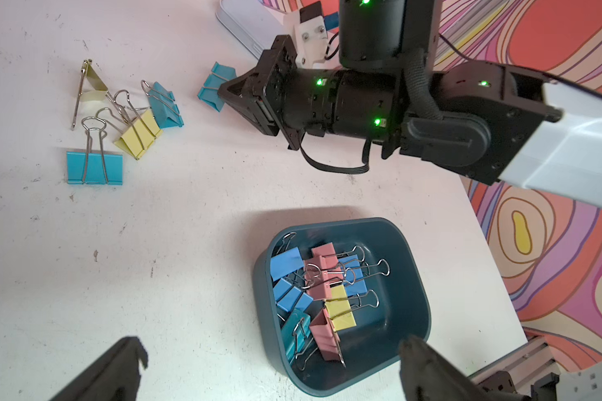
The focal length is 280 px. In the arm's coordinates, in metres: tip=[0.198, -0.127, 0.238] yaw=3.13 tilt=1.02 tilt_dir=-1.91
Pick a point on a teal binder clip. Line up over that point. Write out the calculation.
Teal binder clip: at (221, 71)
Spot straight below the gripper: (162, 349)
Gap right in the picture: about 0.029 m
Gap up in the picture: about 0.369 m
Picture right, in the arm's axes = (cos(yaw), sin(yaw)) = (cos(3.13), sin(3.13)) = (-1.000, 0.012)
Picture up, in the arm's axes = (-sin(yaw), cos(yaw)) = (-0.012, -1.000)
Move = gap right * picture right + gap up * picture up = 0.029 * (-1.000, 0.012) + 0.369 * (-0.012, -1.000) = (-0.033, -0.369) m
New position = tip + move = (0.198, -0.127) + (-0.033, -0.369) = (0.165, -0.496) m
Length of the move = sqrt((-0.033)^2 + (-0.369)^2) = 0.370 m
Already lined up (within 0.02 m)? 0.370 >= 0.02, so no
